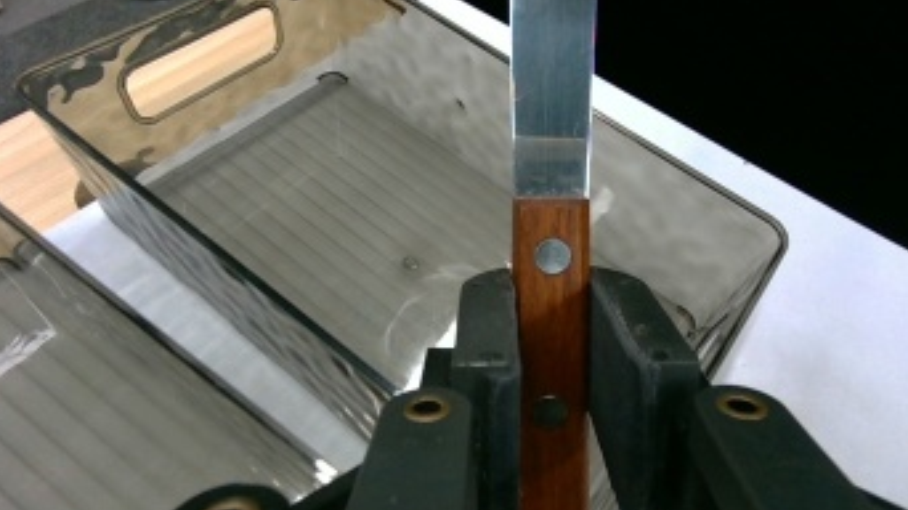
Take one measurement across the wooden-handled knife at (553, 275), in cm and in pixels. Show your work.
Physical size ≈ 1.2 cm
Edge pixels: (513, 275), (590, 276)
Size in pixels = sqrt((590 - 513)^2 + (276 - 275)^2) = 77 px
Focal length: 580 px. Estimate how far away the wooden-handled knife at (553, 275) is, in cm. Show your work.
Depth = focal length * physical size / size in pixels = 580 * 1.2 / 77 = 9.0 cm
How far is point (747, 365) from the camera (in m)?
0.28
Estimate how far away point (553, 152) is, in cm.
8.8
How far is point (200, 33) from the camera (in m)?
0.26
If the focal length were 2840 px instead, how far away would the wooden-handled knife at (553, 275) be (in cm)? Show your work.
Depth = focal length * physical size / size in pixels = 2840 * 1.2 / 77 = 44.3 cm
